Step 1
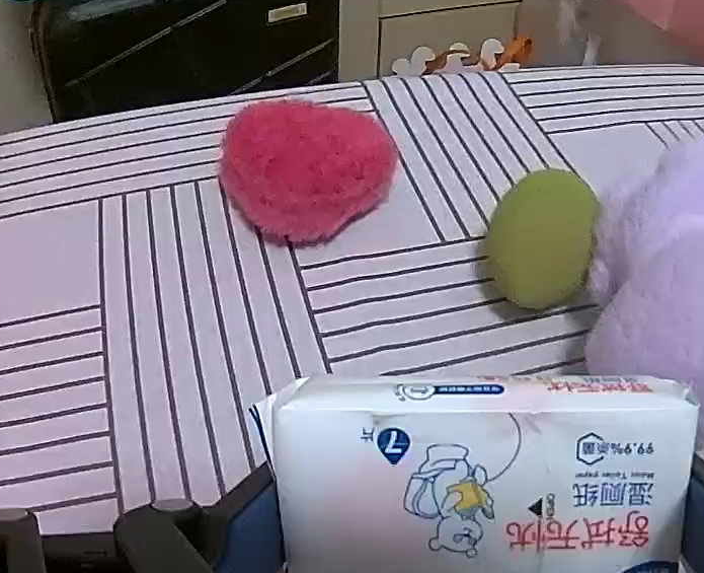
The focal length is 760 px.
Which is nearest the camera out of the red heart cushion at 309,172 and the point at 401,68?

The red heart cushion at 309,172

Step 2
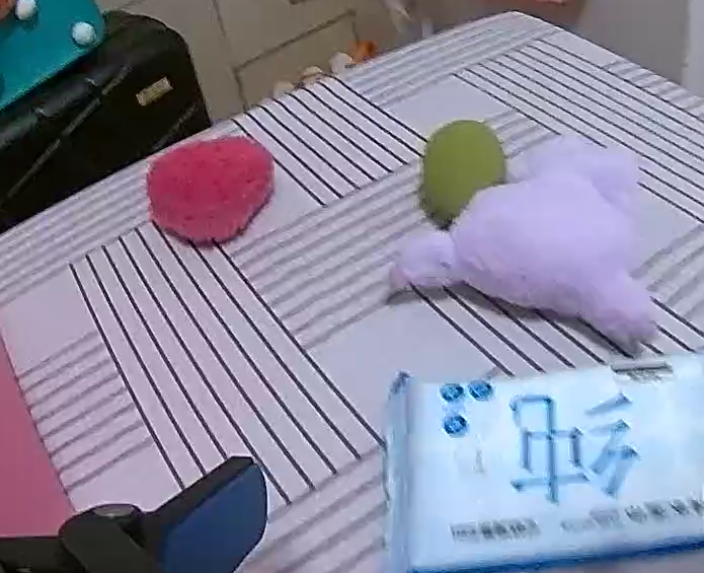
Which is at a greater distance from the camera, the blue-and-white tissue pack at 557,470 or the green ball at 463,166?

The green ball

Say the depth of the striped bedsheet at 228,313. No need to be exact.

Approximately 34 cm

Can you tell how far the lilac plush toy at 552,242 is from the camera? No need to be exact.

Approximately 28 cm

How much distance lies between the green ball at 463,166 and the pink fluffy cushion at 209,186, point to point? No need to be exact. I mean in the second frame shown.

Approximately 12 cm

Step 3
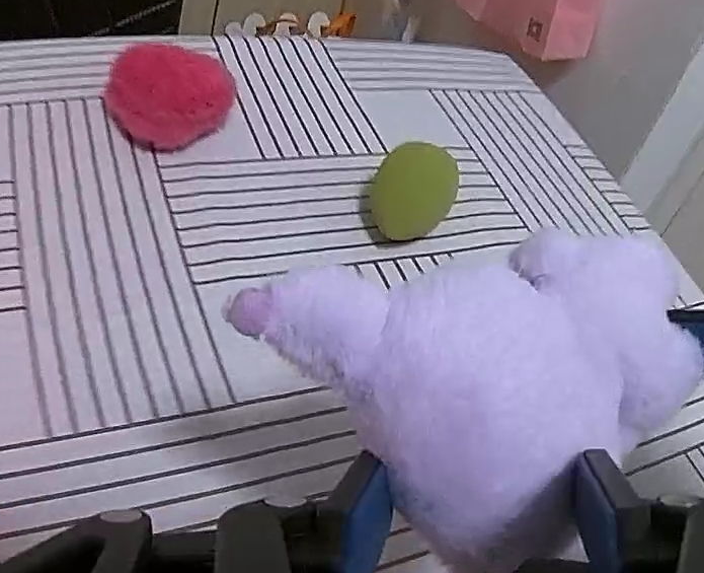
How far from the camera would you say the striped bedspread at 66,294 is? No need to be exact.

Approximately 29 cm

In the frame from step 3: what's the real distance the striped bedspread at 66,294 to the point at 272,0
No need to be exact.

Approximately 109 cm

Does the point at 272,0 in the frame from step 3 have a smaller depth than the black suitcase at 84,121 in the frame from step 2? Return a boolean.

False

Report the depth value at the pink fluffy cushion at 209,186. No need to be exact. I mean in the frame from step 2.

Approximately 36 cm

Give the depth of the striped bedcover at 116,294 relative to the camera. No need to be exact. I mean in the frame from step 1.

Approximately 26 cm

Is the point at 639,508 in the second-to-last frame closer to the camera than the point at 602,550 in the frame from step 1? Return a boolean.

False

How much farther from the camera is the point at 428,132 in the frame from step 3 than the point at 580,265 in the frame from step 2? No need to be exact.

15 cm

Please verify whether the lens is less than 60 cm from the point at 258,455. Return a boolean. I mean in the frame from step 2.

True

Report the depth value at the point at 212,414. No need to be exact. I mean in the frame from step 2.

Approximately 30 cm

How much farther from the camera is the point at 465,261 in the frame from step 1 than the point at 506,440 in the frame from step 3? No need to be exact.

13 cm

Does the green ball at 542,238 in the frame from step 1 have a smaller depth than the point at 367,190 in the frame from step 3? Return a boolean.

True

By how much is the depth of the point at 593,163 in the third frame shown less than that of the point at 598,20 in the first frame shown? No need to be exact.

62 cm

